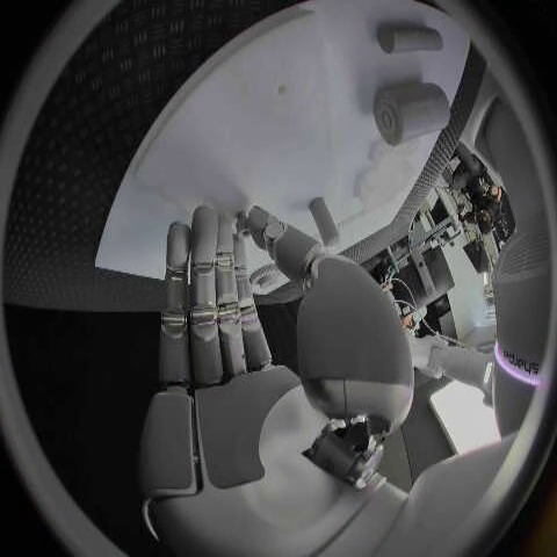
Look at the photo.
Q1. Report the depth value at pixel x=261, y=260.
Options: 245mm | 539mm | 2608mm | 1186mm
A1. 245mm

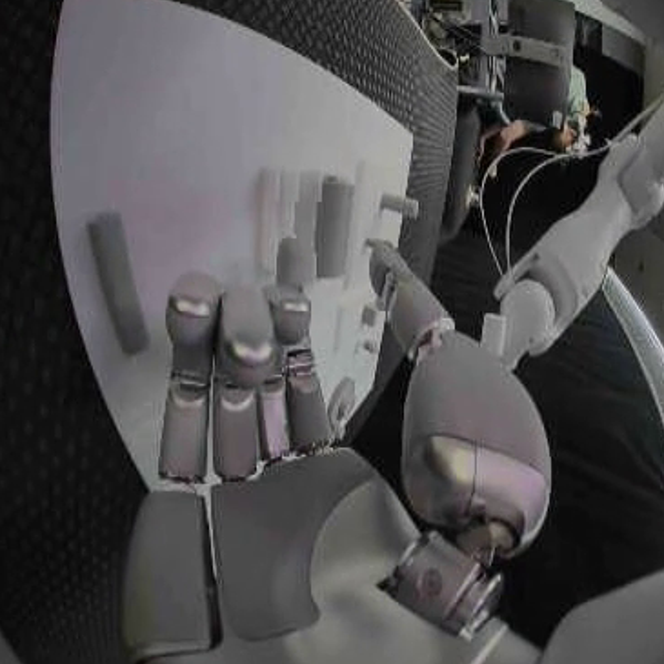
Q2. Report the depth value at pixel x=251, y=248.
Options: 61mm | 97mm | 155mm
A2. 155mm

